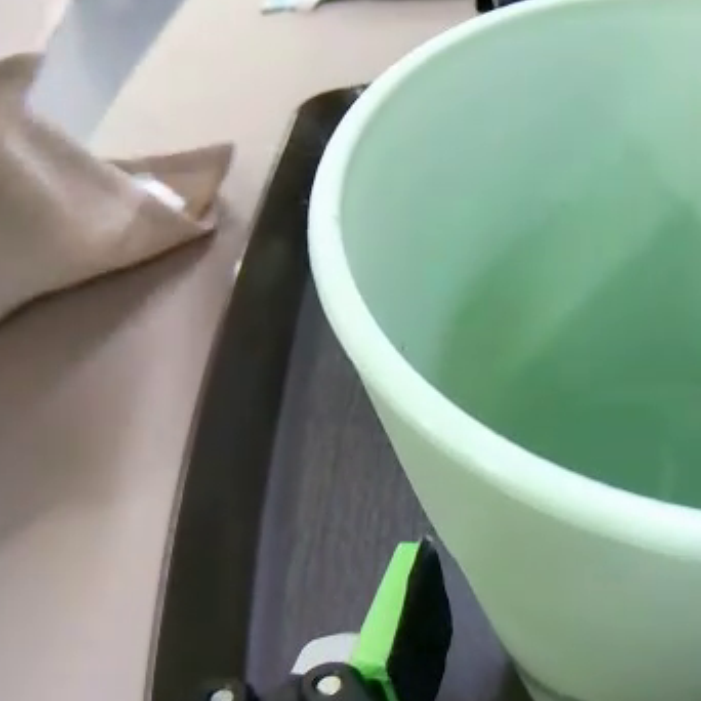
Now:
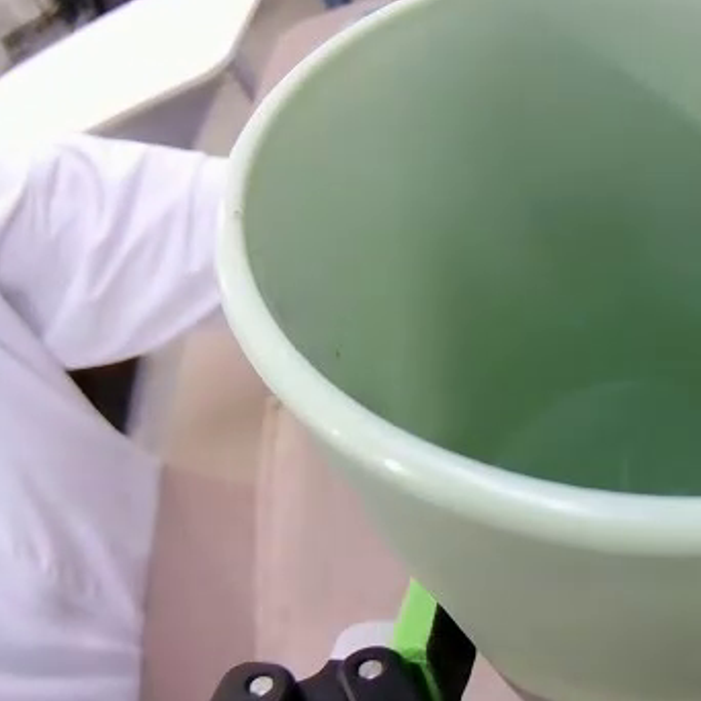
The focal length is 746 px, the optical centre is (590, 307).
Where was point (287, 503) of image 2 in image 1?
[216, 267]
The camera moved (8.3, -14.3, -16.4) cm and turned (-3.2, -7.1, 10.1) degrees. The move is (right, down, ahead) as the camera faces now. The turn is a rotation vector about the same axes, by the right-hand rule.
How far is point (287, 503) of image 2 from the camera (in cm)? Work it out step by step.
Same point in image 1: (216, 267)
Lens distortion: too large to triangulate
Depth ≈ 47.2 cm
